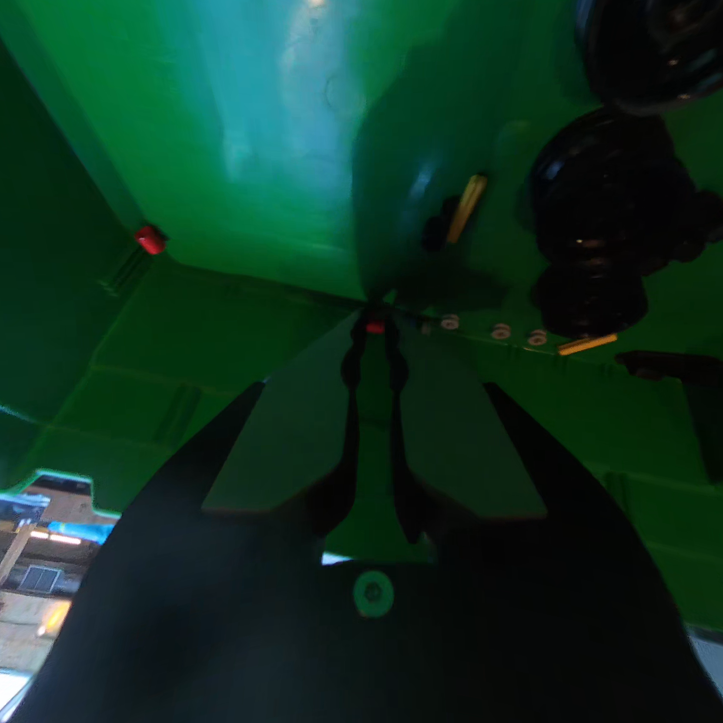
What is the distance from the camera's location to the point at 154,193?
125 millimetres

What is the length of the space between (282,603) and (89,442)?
121 millimetres

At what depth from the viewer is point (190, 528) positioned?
6.4 centimetres

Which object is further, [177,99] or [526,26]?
[177,99]

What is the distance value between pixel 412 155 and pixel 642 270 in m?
0.08

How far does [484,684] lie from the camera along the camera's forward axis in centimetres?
4.3

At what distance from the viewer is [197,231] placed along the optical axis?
13.7 centimetres

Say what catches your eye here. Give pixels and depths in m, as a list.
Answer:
- green bin [239,135]: 0.099 m

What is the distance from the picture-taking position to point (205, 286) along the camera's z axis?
0.16 metres

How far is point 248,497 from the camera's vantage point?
69mm

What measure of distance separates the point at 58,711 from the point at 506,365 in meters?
0.16

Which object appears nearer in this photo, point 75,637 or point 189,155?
point 75,637

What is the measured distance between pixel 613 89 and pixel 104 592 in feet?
0.39

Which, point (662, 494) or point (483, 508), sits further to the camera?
point (662, 494)

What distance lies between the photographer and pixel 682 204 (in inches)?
2.79

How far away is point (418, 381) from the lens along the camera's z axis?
95mm

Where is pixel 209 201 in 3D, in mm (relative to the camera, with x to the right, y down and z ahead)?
(-52, -56, 123)

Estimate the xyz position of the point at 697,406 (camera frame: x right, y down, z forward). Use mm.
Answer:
(155, 20, 155)
